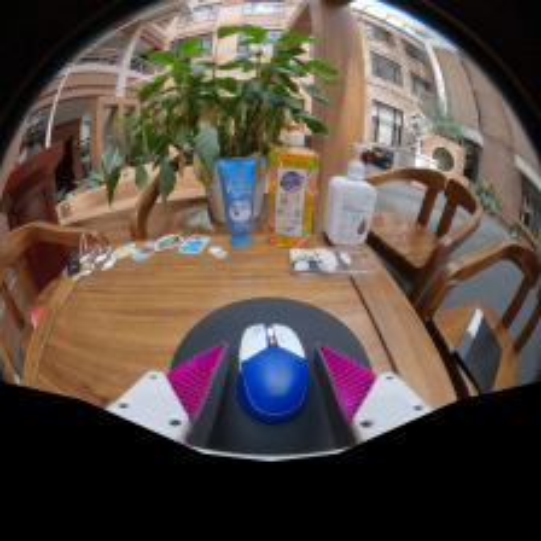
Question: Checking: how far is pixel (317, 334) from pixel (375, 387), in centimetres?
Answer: 14.5 cm

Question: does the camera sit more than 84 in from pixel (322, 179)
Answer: No

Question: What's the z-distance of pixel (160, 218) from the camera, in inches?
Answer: 49.6 in

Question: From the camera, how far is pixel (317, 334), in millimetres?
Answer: 234 mm

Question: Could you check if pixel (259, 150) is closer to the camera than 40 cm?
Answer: No

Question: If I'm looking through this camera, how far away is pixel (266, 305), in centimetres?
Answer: 27.0 cm

